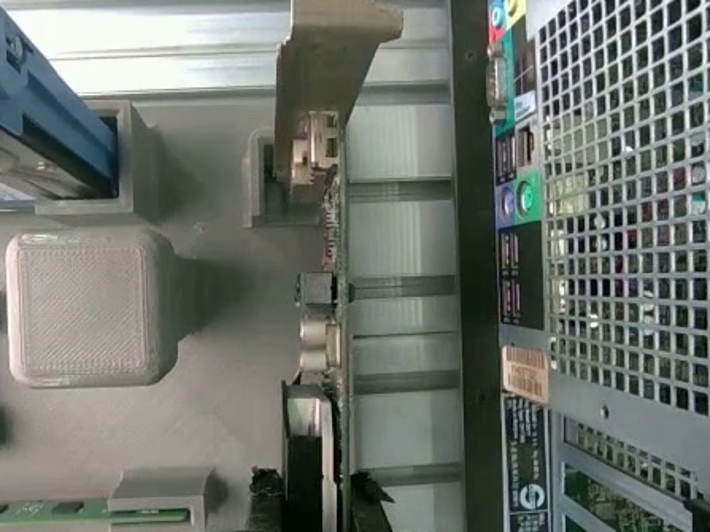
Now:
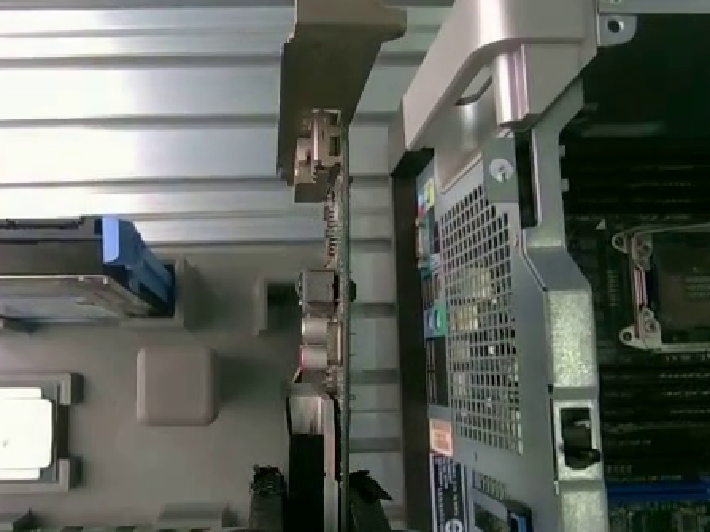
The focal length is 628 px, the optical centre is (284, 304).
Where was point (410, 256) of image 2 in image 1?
[477, 105]
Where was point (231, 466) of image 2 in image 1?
[217, 414]
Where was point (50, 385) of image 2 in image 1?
out of view
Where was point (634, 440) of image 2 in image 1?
out of view
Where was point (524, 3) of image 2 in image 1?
out of view
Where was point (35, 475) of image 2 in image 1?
out of view
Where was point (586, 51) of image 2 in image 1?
out of view
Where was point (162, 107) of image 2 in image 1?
out of view
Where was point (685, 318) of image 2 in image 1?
out of view
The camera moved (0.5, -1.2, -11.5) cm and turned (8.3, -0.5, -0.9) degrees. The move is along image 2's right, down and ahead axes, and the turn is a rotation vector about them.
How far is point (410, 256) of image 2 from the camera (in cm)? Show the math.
In image 1: (477, 105)
Lens distortion: small
With the camera's turn undone = (477, 105) rotated by (-8.3, 0.5, 0.9) degrees = (479, 204)
Parallax in x = 479 - 410 = 69 px
Pixels from centre = 479 - 284 = 195 px
Depth = (focal length · move right - pixels from centre · move ahead) / parallax = (628 · 0.5 - 195 · (-11.5)) / 69 = (314 - (-2242.5)) / 69 = 2556.5 / 69 = 37.1 cm
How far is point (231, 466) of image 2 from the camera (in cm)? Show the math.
In image 1: (217, 414)
Lens distortion: small
With the camera's turn undone = (217, 414) rotated by (-8.3, 0.5, 0.9) degrees = (218, 510)
Parallax in y = 510 - 466 = 44 px
Pixels from centre = 510 - 304 = 206 px
Depth = (focal length · move down - pixels from centre · move ahead) / parallax = (628 · (-1.2) - 206 · (-11.5)) / 44 = (-753.6 - (-2369)) / 44 = 1615.4 / 44 = 36.7 cm
